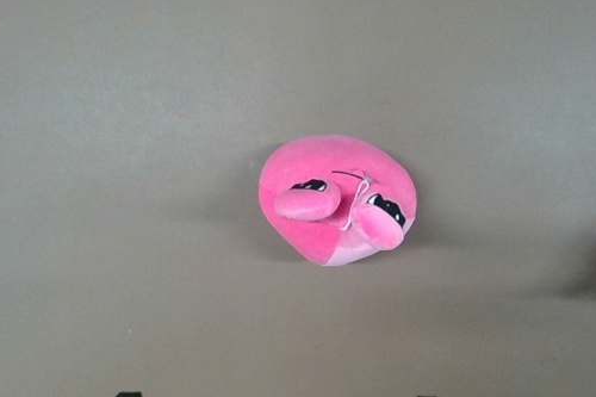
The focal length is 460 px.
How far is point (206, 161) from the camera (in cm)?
60.8
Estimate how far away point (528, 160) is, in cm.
59.4
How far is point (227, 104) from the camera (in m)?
0.595
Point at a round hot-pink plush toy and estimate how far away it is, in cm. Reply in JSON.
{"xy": [335, 194], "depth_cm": 43.0}
